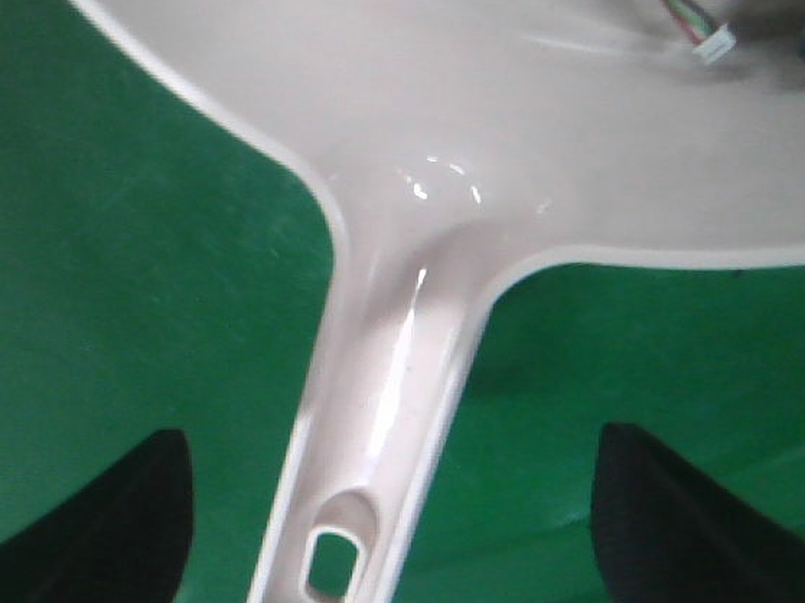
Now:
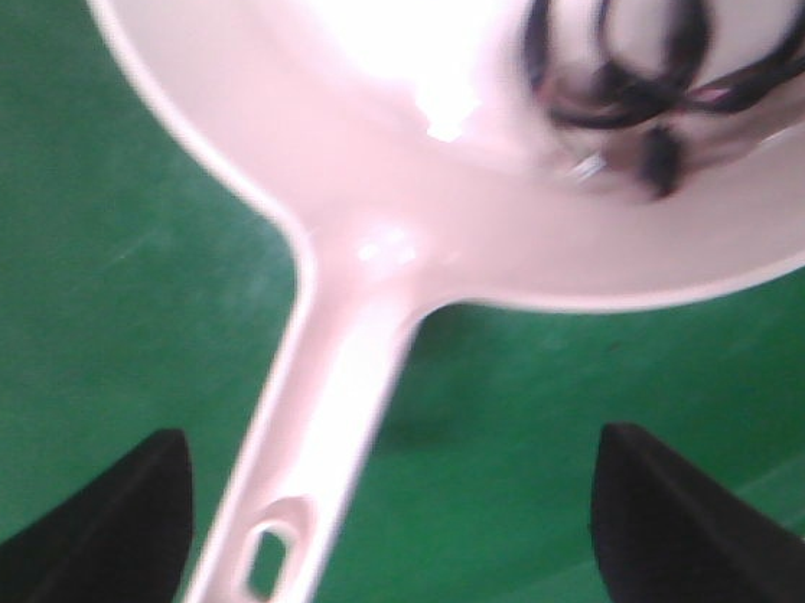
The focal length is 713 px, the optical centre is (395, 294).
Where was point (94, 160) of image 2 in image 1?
[60, 83]
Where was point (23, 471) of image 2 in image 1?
[57, 430]
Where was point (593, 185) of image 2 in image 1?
[722, 65]
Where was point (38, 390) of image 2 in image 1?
[54, 349]
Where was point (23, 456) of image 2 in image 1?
[54, 416]
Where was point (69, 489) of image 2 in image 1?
[108, 447]
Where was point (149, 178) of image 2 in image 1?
[129, 100]
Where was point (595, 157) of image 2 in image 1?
[726, 26]
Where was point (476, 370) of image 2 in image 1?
[556, 307]
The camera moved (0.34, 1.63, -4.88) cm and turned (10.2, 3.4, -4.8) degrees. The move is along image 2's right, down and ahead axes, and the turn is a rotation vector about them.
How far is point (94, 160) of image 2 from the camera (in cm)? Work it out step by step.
Same point in image 1: (60, 83)
Lens distortion: small
Without the rotation = (60, 83) rotated by (-10.2, -3.4, 4.8) degrees = (35, 183)
Shift in x = 35 - 94 = -59 px
Pixels from centre = 35 - 395 = -360 px
Depth = (focal length · move right - pixels from centre · move ahead) / shift = (713 · 0.34 - (-360) · (-4.88)) / (-59) = (242.42 - 1756.8) / (-59) = -1514.38 / (-59) = 25.7 cm
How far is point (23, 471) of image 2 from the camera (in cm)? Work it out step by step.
Same point in image 1: (57, 430)
Lens distortion: small
Without the rotation = (57, 430) rotated by (-10.2, -3.4, 4.8) degrees = (-32, 541)
Shift in y = 541 - 471 = 70 px
Pixels from centre = 541 - 294 = 247 px
Depth = (focal length · move down - pixels from centre · move ahead) / shift = (713 · 1.63 - 247 · (-4.88)) / 70 = (1162.19 - (-1205.36)) / 70 = 2367.55 / 70 = 33.8 cm
